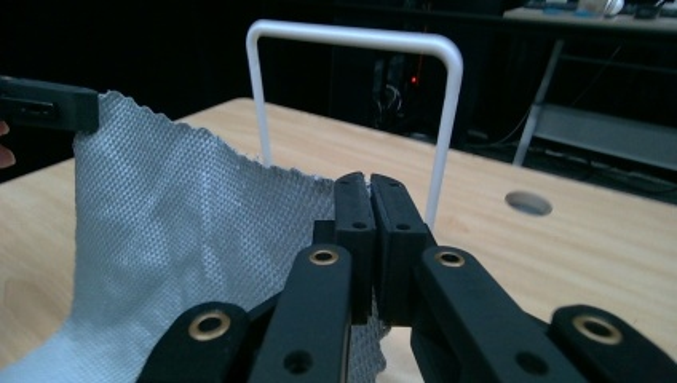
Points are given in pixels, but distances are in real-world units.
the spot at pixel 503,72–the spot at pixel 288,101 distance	110.3 centimetres
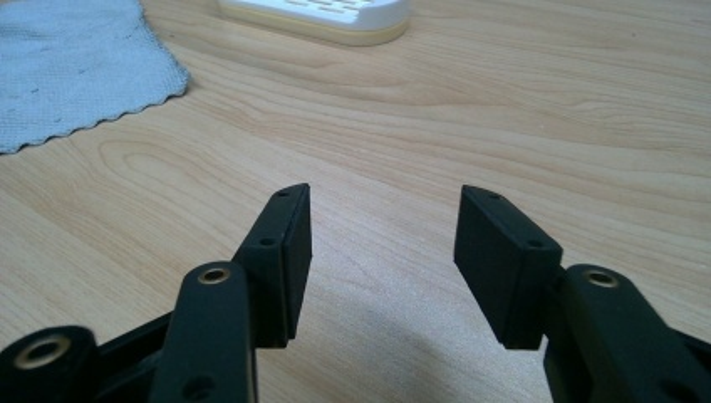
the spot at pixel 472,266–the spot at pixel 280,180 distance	10.9 centimetres
